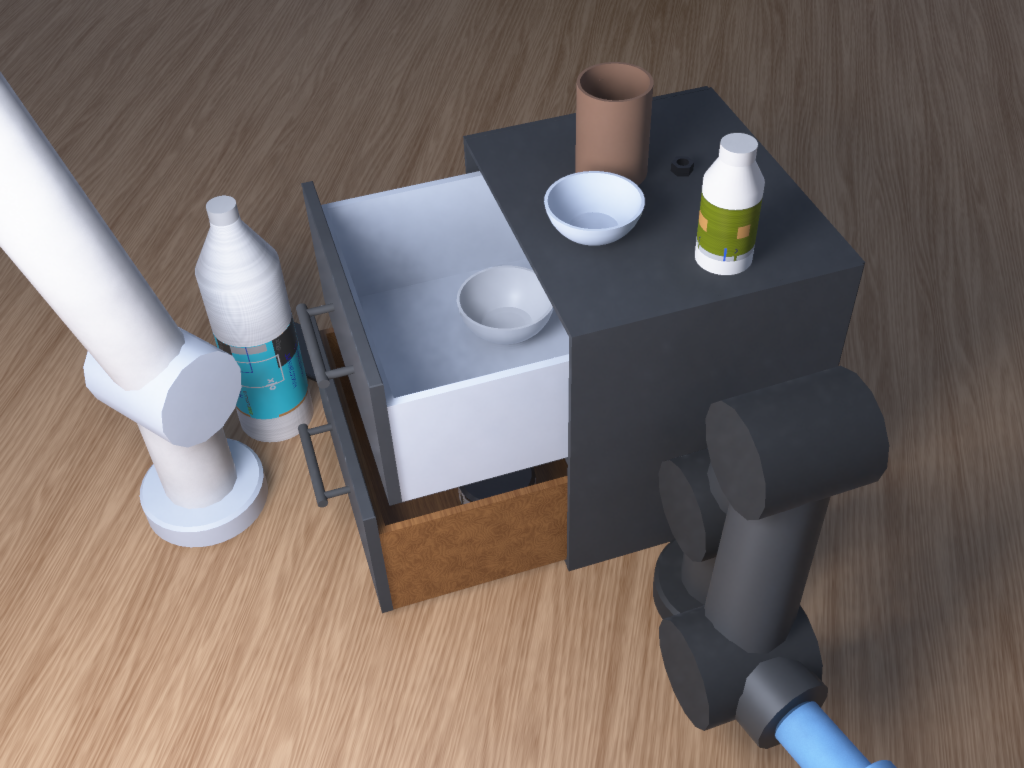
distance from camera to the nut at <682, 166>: 106.8 centimetres
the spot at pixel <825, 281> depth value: 97.2 centimetres
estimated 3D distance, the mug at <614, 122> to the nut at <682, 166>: 9.9 centimetres
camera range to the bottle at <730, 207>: 91.7 centimetres
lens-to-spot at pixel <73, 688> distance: 108.1 centimetres
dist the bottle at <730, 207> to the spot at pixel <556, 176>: 22.0 centimetres
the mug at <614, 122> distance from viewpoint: 100.5 centimetres
